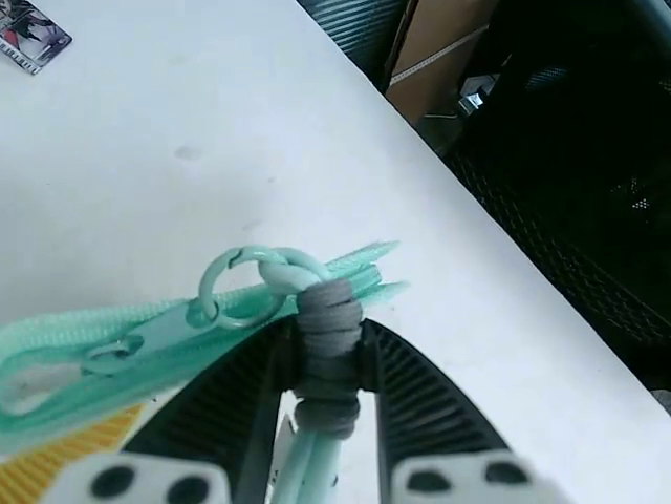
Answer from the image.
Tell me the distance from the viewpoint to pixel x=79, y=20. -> Approximately 40.5 cm.
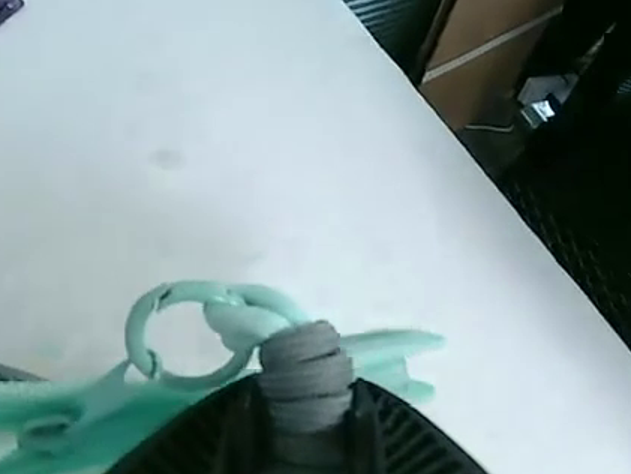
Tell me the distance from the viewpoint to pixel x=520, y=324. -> Approximately 43.8 cm.
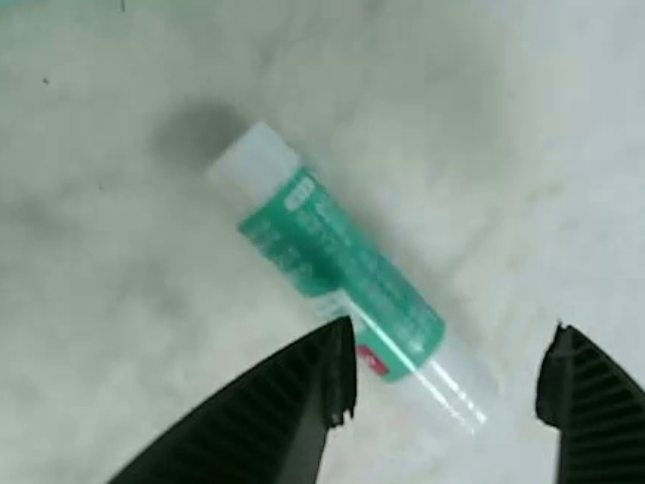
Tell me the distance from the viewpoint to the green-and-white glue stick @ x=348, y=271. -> Approximately 14.5 cm.
